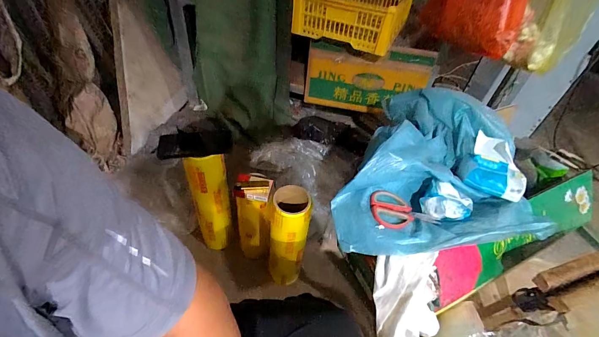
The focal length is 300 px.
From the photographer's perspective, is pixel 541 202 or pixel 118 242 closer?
pixel 118 242

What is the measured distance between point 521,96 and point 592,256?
2.052ft

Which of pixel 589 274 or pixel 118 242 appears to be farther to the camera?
pixel 589 274

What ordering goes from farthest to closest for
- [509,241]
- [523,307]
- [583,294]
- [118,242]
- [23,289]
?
1. [509,241]
2. [523,307]
3. [583,294]
4. [118,242]
5. [23,289]

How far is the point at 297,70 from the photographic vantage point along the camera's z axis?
3.929ft

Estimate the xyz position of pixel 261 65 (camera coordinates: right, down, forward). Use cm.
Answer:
(-12.7, -34.2, 99.9)

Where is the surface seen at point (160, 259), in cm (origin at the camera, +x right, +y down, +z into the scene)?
(-12.6, 8.2, 27.2)

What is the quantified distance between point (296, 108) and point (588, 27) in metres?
1.044

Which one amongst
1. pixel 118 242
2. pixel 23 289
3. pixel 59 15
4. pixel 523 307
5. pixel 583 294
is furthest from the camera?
pixel 59 15

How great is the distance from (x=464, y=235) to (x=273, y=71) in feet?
2.463

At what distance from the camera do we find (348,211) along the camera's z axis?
61.6 cm

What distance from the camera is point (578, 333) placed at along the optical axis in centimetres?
87.0

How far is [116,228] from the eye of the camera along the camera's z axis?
24.0 cm

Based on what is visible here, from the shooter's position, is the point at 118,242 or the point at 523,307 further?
the point at 523,307

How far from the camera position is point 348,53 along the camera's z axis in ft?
3.252

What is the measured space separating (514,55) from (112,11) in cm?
143.1

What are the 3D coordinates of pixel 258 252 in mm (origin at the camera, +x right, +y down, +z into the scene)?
(-121, 249, 890)

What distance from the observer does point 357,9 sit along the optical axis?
88.6 cm

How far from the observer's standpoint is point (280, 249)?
75.3 cm

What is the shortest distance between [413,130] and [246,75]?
0.672m

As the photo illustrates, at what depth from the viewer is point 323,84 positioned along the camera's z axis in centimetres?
109.2

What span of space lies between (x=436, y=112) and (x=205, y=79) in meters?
0.838

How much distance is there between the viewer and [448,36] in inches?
34.27
